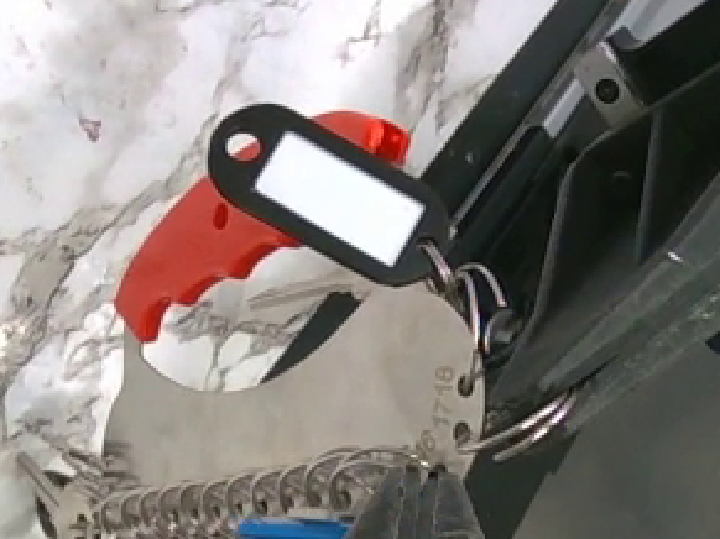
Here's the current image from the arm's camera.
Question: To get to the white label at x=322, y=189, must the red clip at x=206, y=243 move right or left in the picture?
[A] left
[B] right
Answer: B

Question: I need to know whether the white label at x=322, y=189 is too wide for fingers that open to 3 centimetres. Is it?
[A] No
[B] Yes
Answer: A

